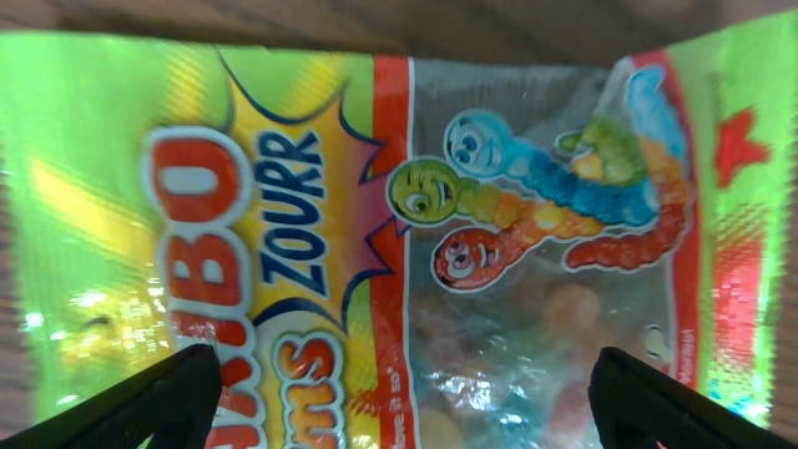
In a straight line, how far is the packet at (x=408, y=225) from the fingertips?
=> about 3.4 centimeters
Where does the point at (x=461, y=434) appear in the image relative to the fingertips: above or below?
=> below
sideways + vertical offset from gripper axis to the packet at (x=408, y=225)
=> right by 0.3 centimeters and up by 2.9 centimeters
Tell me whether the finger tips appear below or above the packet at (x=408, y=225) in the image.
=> below
